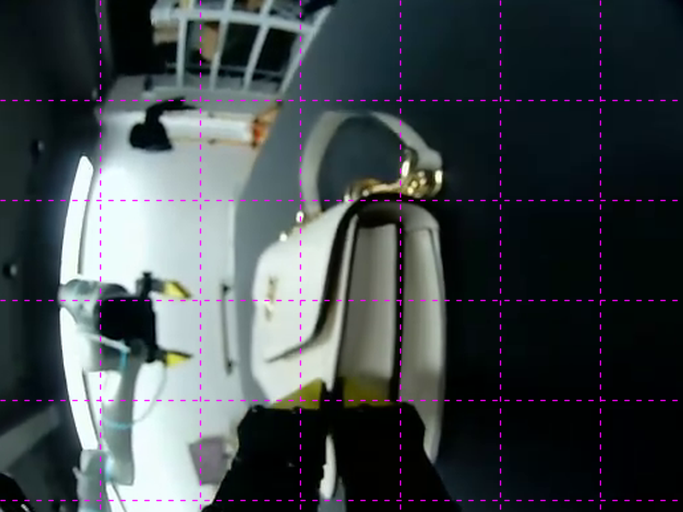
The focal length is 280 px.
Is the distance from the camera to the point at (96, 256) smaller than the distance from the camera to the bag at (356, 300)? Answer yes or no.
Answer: no
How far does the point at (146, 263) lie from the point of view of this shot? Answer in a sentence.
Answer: From the viewpoint of this photo, the point at (146, 263) is 2.27 m away.
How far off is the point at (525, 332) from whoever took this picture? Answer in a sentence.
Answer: From the viewpoint of this photo, the point at (525, 332) is 0.09 m away.
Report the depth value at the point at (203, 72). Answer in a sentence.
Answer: The point at (203, 72) appears at a camera distance of 2.95 m.
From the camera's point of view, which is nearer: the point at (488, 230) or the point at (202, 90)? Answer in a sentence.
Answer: Of the point at (488, 230) and the point at (202, 90), nearest the camera position is the point at (488, 230).
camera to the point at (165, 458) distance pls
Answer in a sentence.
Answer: From the lens, the point at (165, 458) is about 1.90 m away.
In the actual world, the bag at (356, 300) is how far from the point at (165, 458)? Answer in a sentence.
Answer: The bag at (356, 300) and the point at (165, 458) are 3.25 m apart.
